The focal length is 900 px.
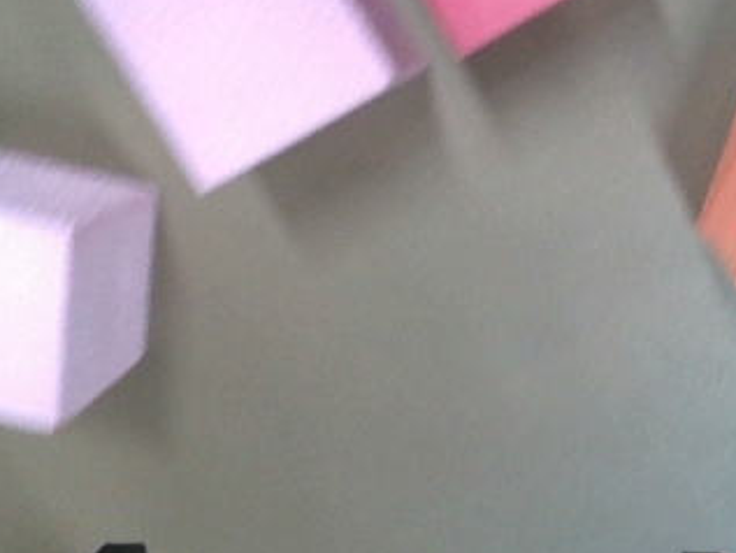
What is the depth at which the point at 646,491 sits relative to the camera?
313 millimetres

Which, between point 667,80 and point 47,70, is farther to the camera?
point 47,70

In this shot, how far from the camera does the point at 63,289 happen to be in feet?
0.873

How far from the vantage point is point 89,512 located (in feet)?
1.179

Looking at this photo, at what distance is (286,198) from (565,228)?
9.4 cm

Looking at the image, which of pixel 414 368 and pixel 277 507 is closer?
pixel 414 368

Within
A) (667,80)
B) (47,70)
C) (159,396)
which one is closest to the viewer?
(667,80)

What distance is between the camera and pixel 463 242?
299 millimetres

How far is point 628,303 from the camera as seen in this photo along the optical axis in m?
0.294

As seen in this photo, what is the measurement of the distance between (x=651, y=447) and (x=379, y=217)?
0.124 meters

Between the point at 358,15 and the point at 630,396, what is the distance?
0.528ft

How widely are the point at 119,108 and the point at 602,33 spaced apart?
0.526 feet

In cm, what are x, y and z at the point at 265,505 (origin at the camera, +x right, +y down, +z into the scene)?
(-3.7, 8.5, 34.4)

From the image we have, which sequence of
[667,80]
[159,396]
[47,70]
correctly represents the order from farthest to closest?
1. [159,396]
2. [47,70]
3. [667,80]

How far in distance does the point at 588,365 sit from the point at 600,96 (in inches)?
3.60

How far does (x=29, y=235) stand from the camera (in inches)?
10.35

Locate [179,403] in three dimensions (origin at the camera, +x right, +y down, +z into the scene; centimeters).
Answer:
(-6.7, 4.6, 33.8)

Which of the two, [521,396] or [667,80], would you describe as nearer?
[667,80]

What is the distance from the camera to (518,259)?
0.975 ft

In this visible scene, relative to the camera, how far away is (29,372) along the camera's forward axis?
0.275 meters

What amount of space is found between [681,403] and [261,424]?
0.492ft

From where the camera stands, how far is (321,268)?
0.312 metres

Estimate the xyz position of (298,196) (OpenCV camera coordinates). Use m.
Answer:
(-0.023, -0.027, 0.306)
